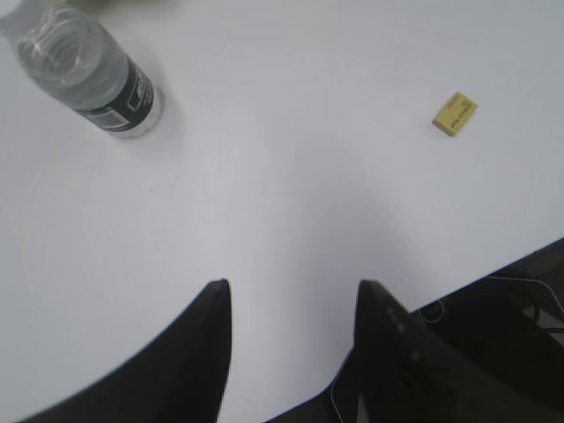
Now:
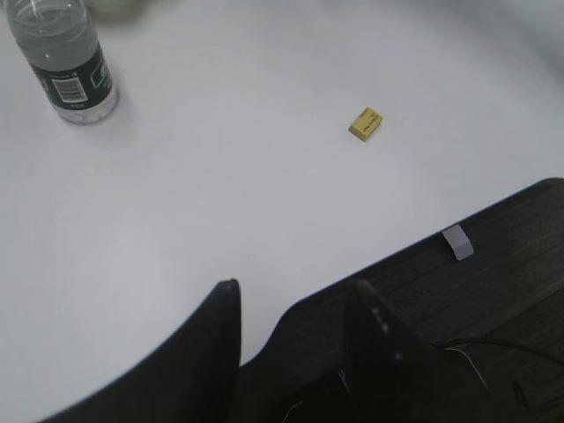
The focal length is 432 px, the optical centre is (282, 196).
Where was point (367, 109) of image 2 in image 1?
[458, 96]
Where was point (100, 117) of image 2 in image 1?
[147, 129]
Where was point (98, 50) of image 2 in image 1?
[130, 72]
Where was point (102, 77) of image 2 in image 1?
[140, 98]
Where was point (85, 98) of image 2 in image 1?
[126, 122]
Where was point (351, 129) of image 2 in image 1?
[435, 122]
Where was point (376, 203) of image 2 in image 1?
[462, 218]
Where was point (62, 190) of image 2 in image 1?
[121, 218]
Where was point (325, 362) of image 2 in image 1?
hidden
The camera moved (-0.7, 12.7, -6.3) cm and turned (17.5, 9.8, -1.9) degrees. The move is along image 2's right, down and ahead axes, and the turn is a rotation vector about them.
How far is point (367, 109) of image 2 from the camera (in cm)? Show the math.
Same point in image 1: (458, 96)
Lens distortion: small
Without the rotation = (458, 96) rotated by (-17.5, -9.8, 1.9) degrees = (374, 236)
Parallax in y = 236 - 109 = 127 px
Pixels from centre = 236 - 196 = 40 px
Depth = (focal length * move down - pixels from centre * move ahead) / parallax = (432 * 12.7 - 40 * (-6.3)) / 127 = (5486.4 - (-252)) / 127 = 5738.4 / 127 = 45.2 cm
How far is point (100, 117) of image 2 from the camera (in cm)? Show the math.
Same point in image 1: (147, 129)
Lens distortion: small
Without the rotation = (147, 129) rotated by (-17.5, -9.8, 1.9) degrees = (61, 256)
Parallax in y = 256 - 117 = 139 px
Pixels from centre = 256 - 196 = 60 px
Depth = (focal length * move down - pixels from centre * move ahead) / parallax = (432 * 12.7 - 60 * (-6.3)) / 139 = (5486.4 - (-378)) / 139 = 5864.4 / 139 = 42.2 cm
